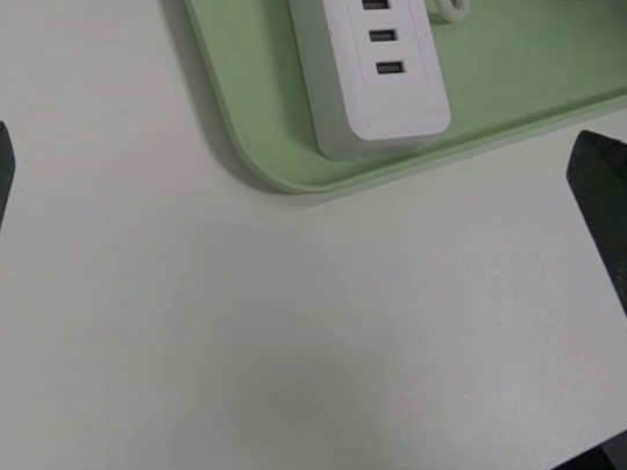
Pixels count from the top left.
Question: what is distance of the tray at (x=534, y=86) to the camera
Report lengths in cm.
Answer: 37.2 cm.

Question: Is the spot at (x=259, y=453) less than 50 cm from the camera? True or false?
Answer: True

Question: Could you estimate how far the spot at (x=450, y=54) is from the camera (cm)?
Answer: 35.5 cm.

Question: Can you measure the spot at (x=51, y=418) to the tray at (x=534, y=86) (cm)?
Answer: The distance is about 26.5 cm.

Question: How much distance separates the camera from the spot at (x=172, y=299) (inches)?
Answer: Close to 11.3 in.

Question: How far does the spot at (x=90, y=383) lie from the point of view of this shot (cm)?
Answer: 26.9 cm, roughly.

